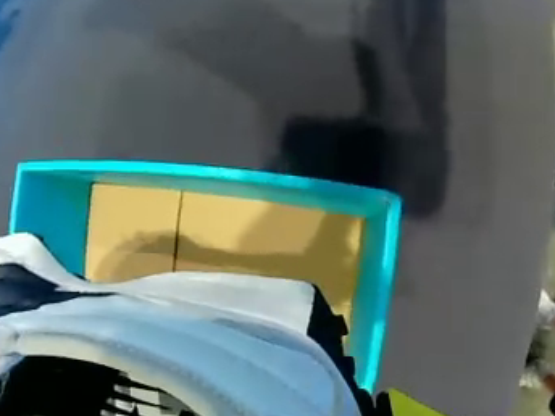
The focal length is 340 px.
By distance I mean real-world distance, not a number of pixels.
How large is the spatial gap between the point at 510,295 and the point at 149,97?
1.711 ft

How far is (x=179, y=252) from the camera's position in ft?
1.27

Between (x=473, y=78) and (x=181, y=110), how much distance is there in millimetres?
361

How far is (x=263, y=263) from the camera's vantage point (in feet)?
1.21

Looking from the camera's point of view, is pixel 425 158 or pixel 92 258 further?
pixel 92 258

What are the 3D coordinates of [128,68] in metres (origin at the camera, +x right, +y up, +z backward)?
(-0.221, 0.201, -0.427)

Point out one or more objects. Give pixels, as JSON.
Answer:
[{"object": "white mesh sneaker", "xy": [155, 352]}]

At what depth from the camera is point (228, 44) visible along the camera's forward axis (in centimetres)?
40.3

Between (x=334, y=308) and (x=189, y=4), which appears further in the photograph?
(x=189, y=4)

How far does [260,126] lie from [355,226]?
0.516 feet

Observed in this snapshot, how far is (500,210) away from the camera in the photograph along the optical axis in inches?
13.30

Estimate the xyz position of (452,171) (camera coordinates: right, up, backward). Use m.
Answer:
(0.195, 0.046, -0.350)

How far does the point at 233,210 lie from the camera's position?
379 mm

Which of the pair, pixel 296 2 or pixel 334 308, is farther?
pixel 296 2

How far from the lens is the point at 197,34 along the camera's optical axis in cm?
41.2

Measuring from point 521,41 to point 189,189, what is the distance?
0.47 meters

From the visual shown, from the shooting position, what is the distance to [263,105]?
389mm

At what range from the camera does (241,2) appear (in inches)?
16.03
